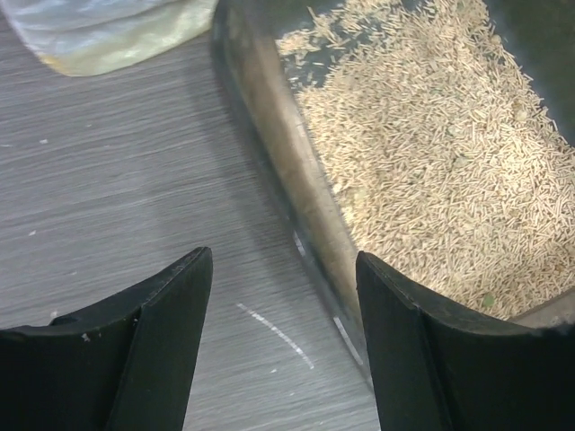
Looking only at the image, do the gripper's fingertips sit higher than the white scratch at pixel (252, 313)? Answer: Yes
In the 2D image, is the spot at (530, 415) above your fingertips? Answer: No
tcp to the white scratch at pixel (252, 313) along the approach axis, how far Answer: 3.4cm
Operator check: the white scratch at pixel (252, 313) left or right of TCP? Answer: Left
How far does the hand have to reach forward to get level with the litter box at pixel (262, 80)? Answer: 9.5cm
